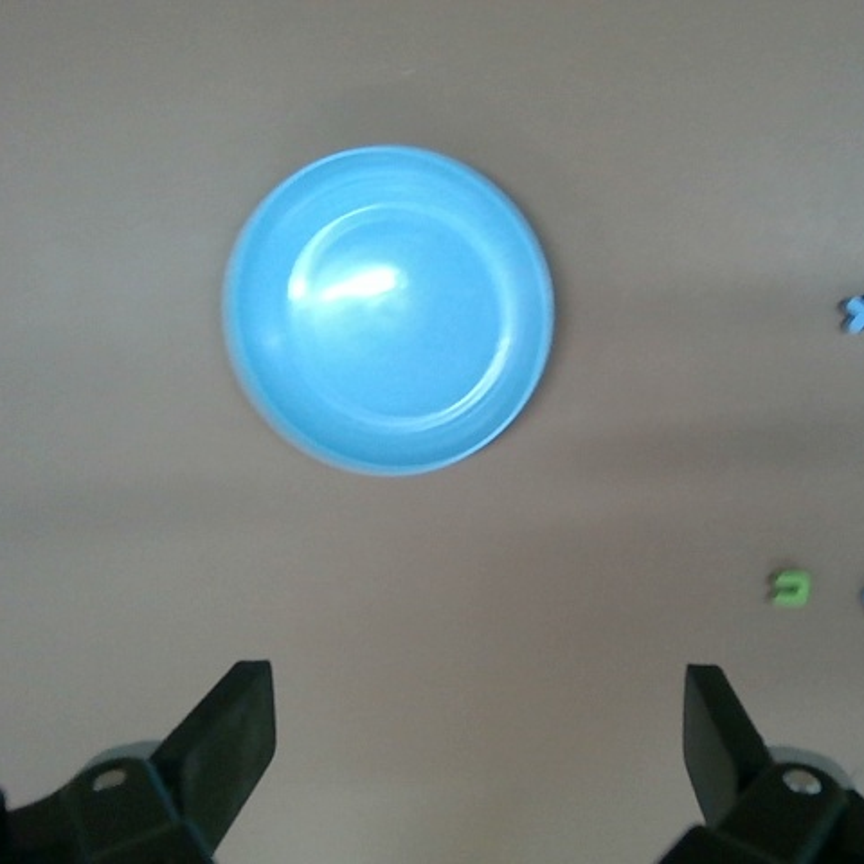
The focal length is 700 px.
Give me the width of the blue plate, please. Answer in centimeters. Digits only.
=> 20.1
